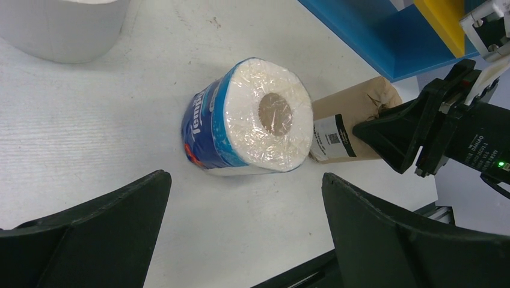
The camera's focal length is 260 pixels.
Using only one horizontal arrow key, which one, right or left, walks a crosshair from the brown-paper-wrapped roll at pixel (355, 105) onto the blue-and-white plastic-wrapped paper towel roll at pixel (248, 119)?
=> Left.
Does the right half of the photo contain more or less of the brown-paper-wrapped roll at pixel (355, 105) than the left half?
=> More.
